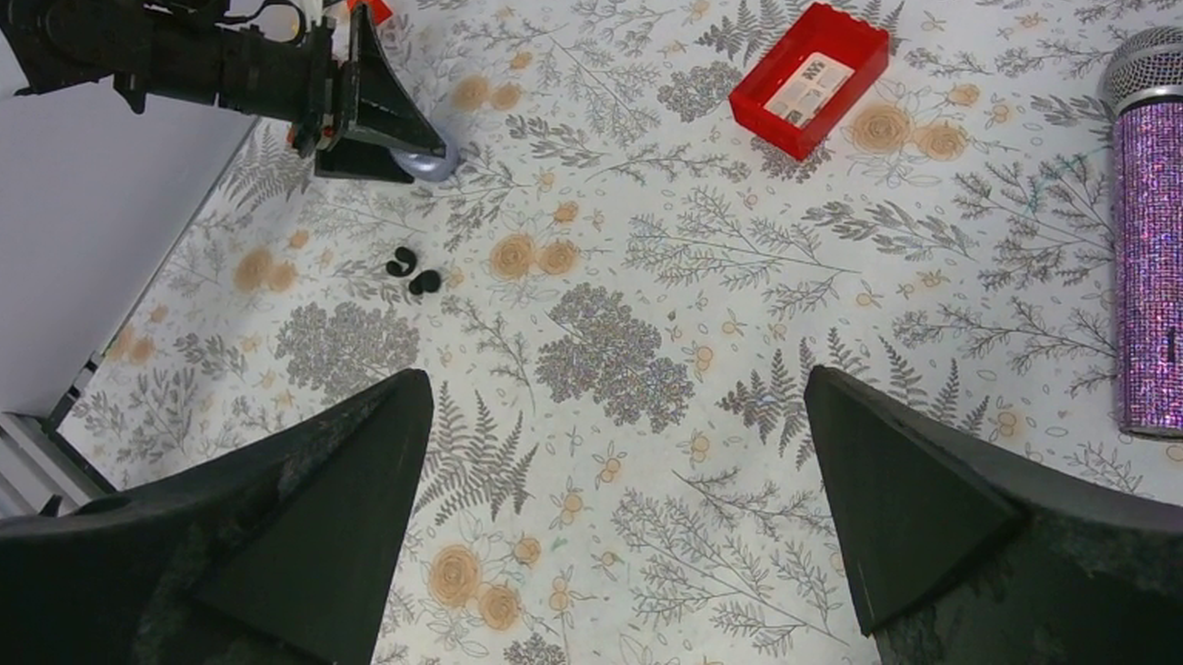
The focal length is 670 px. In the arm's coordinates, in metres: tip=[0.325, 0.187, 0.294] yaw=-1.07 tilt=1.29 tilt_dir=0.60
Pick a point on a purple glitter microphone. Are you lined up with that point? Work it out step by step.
Purple glitter microphone: pixel (1162, 64)
Going straight down, the gripper lands at: (783, 509)
Error right in the picture ≈ 0.238 m
Error up in the picture ≈ 0.225 m
Picture right, in the arm's axes = (cos(yaw), sin(yaw)) = (cos(-1.07), sin(-1.07)) = (0.480, -0.877)
Picture up, in the arm's axes = (-sin(yaw), cos(yaw)) = (0.877, 0.480)
Move = error right * picture right + error up * picture up = 0.238 * (0.480, -0.877) + 0.225 * (0.877, 0.480) = (0.312, -0.101) m
Goal = tip + move = (0.325, 0.187) + (0.312, -0.101) = (0.637, 0.086) m
Length of the move = sqrt(0.312^2 + (-0.101)^2) = 0.328 m
Lined up (within 0.02 m)? 0.328 >= 0.02, so no
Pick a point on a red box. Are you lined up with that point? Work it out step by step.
Red box: pixel (825, 31)
Going straight down, the gripper lands at: (783, 509)
Error right in the picture ≈ 0.067 m
Error up in the picture ≈ 0.330 m
Picture right, in the arm's axes = (cos(yaw), sin(yaw)) = (cos(-1.07), sin(-1.07)) = (0.480, -0.877)
Picture up, in the arm's axes = (-sin(yaw), cos(yaw)) = (0.877, 0.480)
Move = error right * picture right + error up * picture up = 0.067 * (0.480, -0.877) + 0.330 * (0.877, 0.480) = (0.322, 0.100) m
Goal = tip + move = (0.325, 0.187) + (0.322, 0.100) = (0.647, 0.287) m
Length of the move = sqrt(0.322^2 + 0.100^2) = 0.337 m
Lined up (within 0.02 m)? 0.337 >= 0.02, so no
